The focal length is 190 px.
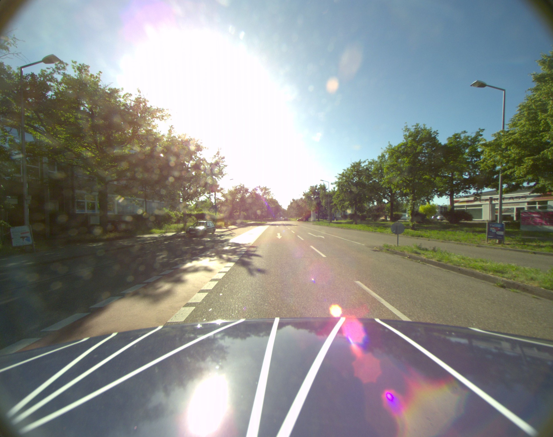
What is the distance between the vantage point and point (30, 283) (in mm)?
5571

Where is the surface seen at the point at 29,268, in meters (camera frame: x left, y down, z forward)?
(8.60, 1.67, 6.73)

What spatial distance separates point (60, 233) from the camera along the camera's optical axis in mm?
15791

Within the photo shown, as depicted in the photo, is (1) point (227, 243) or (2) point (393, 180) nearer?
(1) point (227, 243)

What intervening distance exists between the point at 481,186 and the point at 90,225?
37218 mm

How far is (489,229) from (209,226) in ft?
69.0

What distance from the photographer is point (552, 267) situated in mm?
6803

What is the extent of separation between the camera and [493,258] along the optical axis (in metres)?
8.17

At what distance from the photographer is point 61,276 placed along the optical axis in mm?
6214

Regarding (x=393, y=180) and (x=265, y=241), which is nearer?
(x=265, y=241)

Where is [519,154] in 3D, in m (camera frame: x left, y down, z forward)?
(-10.89, -2.96, 8.74)

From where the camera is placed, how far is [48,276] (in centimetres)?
628

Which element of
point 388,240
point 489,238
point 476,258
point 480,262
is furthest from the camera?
point 388,240

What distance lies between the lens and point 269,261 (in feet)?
25.0

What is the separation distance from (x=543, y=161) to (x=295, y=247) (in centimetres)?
1091

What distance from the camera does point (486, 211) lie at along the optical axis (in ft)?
96.7

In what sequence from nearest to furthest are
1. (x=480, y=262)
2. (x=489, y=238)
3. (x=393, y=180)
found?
(x=480, y=262) → (x=489, y=238) → (x=393, y=180)

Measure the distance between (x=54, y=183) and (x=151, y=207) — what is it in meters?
16.7

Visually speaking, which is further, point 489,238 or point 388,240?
point 388,240

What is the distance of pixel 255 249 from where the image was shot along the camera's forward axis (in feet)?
33.9

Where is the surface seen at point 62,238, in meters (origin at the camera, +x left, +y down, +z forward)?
(16.65, 1.37, 15.03)

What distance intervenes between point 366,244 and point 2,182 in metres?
20.8

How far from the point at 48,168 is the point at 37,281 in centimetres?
1819
